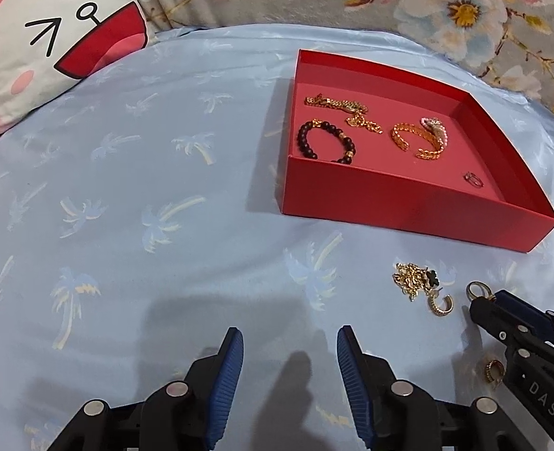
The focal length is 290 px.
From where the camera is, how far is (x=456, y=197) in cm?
16.9

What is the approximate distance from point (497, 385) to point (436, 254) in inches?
4.23

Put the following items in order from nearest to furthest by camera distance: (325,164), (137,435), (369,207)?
(137,435) → (325,164) → (369,207)

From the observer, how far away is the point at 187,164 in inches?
9.08

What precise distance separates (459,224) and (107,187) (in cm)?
27.8

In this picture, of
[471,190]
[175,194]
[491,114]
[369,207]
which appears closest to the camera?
[369,207]

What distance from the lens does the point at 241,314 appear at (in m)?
0.154

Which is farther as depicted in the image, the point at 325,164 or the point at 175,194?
the point at 175,194

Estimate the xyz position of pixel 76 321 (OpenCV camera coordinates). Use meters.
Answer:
(-0.122, 0.054, 0.139)

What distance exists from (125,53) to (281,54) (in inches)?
10.50

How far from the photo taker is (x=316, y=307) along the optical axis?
6.30 inches

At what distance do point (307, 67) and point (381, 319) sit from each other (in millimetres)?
313

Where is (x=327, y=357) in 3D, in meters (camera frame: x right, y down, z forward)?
(0.027, 0.070, 0.141)

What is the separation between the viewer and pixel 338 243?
189 millimetres

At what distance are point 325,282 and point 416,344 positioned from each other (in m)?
0.068

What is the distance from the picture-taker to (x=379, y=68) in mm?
322

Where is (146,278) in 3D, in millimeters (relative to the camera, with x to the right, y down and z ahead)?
(-80, 31, 162)

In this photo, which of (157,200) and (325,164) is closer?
(325,164)

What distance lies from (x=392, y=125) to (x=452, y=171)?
3.42 inches

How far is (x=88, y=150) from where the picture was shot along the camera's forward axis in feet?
0.797

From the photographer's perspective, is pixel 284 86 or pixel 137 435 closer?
pixel 137 435

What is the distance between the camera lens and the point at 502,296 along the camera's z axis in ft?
0.507

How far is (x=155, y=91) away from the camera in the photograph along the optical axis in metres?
0.325
